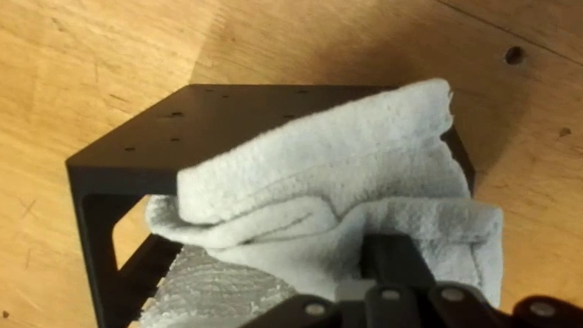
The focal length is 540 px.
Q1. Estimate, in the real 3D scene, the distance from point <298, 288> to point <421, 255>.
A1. 0.041 m

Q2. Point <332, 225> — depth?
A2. 0.168 m

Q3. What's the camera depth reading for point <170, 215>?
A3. 0.182 m

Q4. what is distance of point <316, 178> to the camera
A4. 0.170 m

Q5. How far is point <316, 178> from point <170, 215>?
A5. 0.051 m

